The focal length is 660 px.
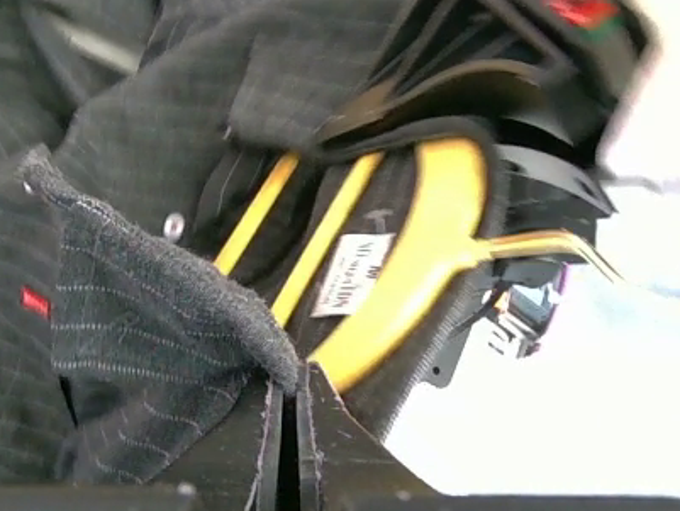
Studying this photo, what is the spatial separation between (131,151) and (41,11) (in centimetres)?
12.2

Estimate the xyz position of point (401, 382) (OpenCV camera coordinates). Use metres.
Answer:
(0.015, 0.031, 0.162)

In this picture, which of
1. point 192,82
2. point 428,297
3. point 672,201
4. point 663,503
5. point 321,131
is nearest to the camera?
point 663,503

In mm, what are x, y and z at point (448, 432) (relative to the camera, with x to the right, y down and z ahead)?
(77, 126, 468)

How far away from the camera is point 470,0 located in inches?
8.57

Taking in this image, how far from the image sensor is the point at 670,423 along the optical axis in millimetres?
571

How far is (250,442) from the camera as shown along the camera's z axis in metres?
0.093

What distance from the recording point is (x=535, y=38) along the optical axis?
0.605ft

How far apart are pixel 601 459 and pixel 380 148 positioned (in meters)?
0.399

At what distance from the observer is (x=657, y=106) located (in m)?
0.138

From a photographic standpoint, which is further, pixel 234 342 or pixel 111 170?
pixel 111 170

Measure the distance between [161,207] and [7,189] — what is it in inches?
3.48

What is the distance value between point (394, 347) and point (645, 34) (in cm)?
9.5

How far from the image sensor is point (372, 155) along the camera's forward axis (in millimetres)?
240

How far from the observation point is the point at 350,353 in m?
0.174

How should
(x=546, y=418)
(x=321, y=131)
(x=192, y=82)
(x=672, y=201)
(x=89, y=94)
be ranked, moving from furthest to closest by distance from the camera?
(x=546, y=418) > (x=89, y=94) > (x=192, y=82) > (x=321, y=131) > (x=672, y=201)

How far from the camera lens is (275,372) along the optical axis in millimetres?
125

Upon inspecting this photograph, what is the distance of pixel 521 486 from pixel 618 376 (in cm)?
14.3

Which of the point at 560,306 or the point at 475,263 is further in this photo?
the point at 560,306

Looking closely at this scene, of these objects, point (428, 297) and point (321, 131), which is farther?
point (321, 131)

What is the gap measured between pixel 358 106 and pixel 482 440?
31.4 centimetres

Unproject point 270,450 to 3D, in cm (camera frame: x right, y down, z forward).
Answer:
(-1.0, 2.8, 9.2)

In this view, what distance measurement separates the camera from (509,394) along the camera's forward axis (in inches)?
19.77
